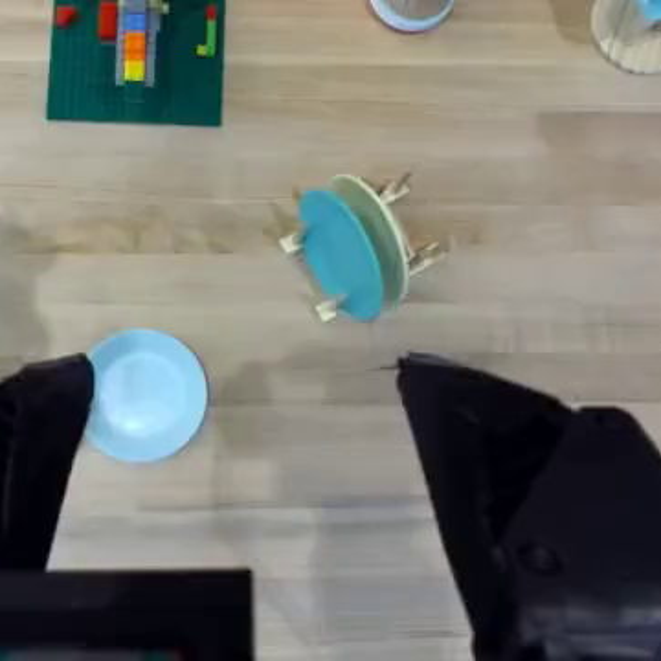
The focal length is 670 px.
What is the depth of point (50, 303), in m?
0.595
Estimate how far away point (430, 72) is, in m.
0.631
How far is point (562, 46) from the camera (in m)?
0.637
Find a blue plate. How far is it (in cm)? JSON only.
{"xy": [149, 404], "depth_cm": 58.0}
